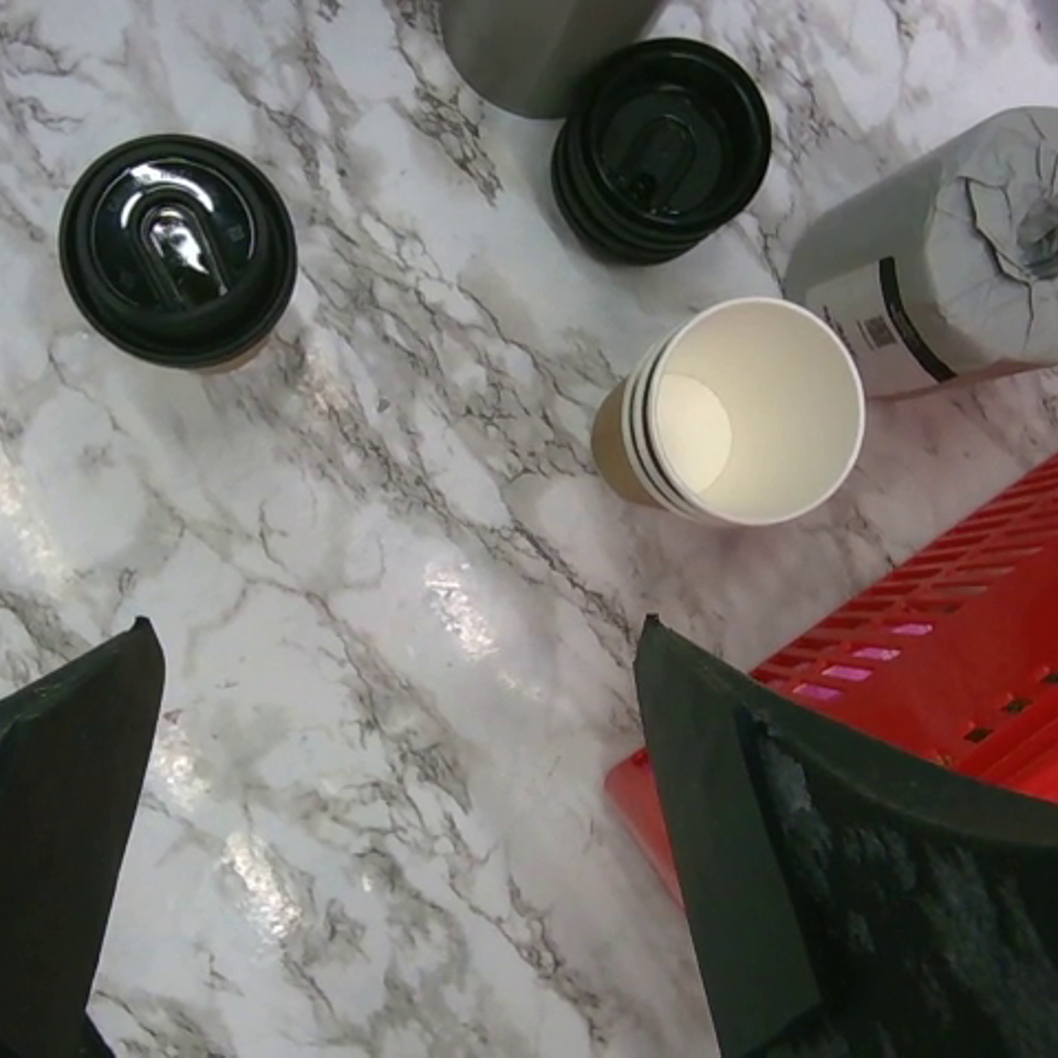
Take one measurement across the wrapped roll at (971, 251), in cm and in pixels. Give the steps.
True span ≈ 10.1 cm
Opposite edges: (919, 159), (1036, 366)
Apparent span = √((1036 − 919)² + (366 − 159)²) = 238 px
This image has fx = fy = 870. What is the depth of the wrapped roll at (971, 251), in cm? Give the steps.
Distance from the camera = focal length × true span ÷ apparent span = 870 × 10.1 ÷ 238 = 36.9 cm
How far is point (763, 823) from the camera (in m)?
0.094
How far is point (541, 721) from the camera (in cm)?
44.1
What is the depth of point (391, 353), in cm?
43.4
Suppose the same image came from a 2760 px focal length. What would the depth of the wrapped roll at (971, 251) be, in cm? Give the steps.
Distance from the camera = focal length × true span ÷ apparent span = 2760 × 10.1 ÷ 238 = 117.1 cm
